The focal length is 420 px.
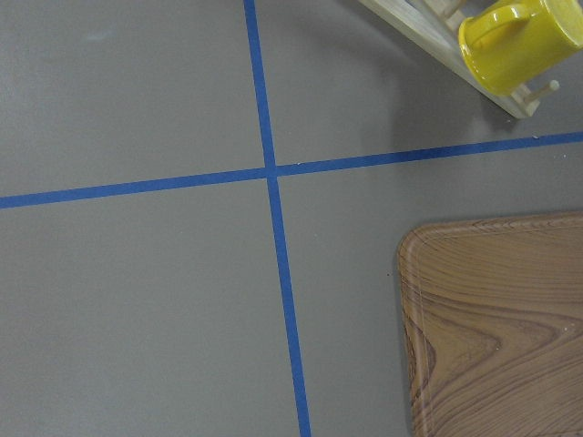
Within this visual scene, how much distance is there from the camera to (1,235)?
1.201ft

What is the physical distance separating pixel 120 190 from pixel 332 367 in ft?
0.82

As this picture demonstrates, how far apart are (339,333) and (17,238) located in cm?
29.7

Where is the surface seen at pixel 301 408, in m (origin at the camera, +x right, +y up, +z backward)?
(0.009, -0.171, -0.385)

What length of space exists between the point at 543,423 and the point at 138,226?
1.351ft

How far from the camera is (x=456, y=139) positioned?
16.10 inches

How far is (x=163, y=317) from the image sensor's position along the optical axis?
14.82 inches

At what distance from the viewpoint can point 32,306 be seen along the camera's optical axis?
36.6 centimetres

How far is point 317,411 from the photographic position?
1.265 ft

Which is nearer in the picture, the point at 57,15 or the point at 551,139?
the point at 57,15

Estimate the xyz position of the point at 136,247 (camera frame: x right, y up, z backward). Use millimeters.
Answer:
(-138, -24, -377)

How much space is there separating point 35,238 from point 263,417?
25.7cm

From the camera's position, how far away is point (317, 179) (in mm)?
394

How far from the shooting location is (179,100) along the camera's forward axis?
1.262 feet

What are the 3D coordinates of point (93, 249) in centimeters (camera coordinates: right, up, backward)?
(-17.5, -2.6, -37.3)

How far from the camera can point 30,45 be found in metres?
0.38

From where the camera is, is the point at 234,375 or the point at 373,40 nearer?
the point at 234,375

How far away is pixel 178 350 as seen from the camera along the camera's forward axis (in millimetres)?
376

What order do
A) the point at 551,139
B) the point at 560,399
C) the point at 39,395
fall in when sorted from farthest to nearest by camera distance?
the point at 551,139 > the point at 560,399 > the point at 39,395

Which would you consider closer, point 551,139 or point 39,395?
point 39,395

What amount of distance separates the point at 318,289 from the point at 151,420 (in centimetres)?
18.7

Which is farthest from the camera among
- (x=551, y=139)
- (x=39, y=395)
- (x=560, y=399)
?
(x=551, y=139)

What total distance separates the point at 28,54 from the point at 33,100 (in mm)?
42
